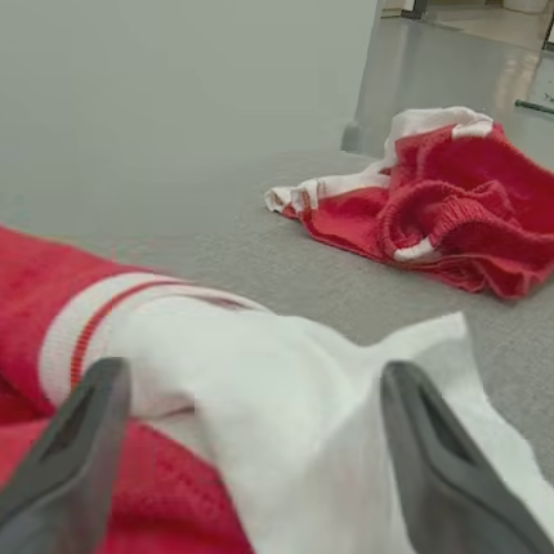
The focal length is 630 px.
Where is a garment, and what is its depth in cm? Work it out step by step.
Position in the image: (456, 210)
Endpoints: (419, 270), (472, 111)
Size in the image = sqrt((472 - 419)^2 + (270 - 111)^2) = 168 px
True size ≈ 9.3 cm
Distance = focal length * true size / size in the image = 630 * 9.3 / 168 = 34.9 cm
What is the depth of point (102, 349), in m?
0.14
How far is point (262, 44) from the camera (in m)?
0.84
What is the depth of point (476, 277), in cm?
35.9
